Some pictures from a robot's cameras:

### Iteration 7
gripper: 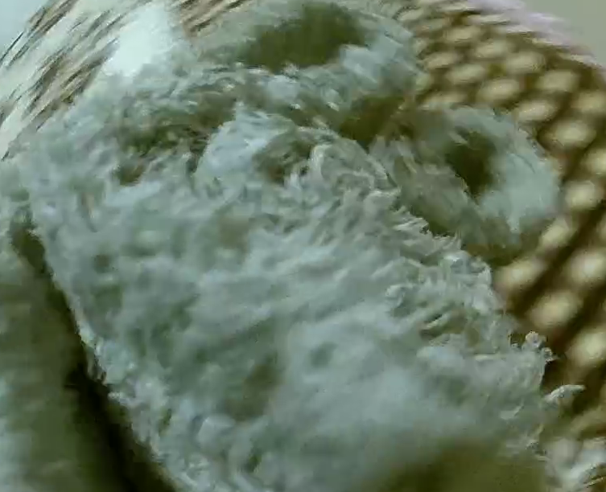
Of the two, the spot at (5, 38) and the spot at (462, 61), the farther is the spot at (5, 38).

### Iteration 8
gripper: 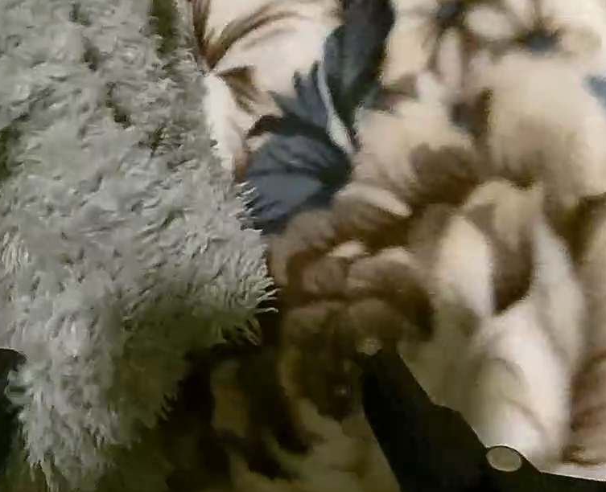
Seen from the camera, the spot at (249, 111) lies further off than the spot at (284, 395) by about 22 mm.
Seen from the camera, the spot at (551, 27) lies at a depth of 130 mm.
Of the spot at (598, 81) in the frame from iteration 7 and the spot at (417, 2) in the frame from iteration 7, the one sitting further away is the spot at (417, 2) in the frame from iteration 7.
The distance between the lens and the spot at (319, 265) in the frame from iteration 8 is 141 mm.
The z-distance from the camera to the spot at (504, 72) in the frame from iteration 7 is 279 mm.
